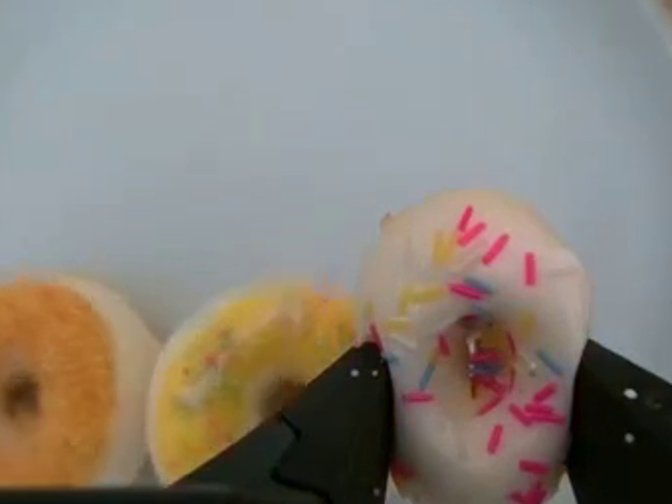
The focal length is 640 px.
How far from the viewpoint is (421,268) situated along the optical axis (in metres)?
0.094

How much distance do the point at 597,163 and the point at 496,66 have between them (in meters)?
0.034

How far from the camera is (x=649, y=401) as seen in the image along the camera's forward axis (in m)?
0.073

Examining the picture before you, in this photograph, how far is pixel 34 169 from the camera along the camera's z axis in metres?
0.147

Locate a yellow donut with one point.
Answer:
(246, 389)

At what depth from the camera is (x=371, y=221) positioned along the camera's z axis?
142mm

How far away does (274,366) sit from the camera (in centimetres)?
11.7

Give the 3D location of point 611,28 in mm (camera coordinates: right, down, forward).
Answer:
(62, -50, 138)

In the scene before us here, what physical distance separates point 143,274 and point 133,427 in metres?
0.038

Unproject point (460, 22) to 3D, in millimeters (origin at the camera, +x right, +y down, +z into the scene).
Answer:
(30, -55, 152)

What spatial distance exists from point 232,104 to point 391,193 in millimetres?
42

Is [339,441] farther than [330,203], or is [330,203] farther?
[330,203]

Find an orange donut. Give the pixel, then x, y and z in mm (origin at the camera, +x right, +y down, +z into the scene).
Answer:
[10,381], at (-54, 22, 115)

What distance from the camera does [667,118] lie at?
0.132m

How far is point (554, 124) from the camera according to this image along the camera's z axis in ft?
0.475

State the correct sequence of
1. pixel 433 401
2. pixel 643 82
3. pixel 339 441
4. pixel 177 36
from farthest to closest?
1. pixel 177 36
2. pixel 643 82
3. pixel 433 401
4. pixel 339 441

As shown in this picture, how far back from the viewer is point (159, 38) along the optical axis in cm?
15.5

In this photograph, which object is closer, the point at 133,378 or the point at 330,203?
the point at 133,378
